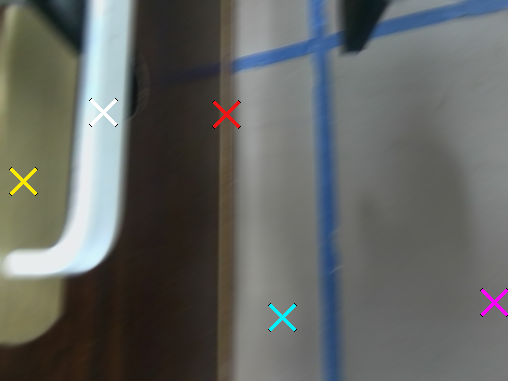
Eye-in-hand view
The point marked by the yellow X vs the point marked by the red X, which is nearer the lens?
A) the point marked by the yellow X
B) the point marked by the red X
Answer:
A) the point marked by the yellow X
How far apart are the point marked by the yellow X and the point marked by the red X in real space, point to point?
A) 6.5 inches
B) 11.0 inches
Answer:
A) 6.5 inches
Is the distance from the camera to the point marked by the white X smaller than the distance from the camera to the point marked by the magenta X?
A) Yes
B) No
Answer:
A) Yes
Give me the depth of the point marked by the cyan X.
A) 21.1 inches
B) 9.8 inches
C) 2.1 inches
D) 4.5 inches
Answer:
B) 9.8 inches
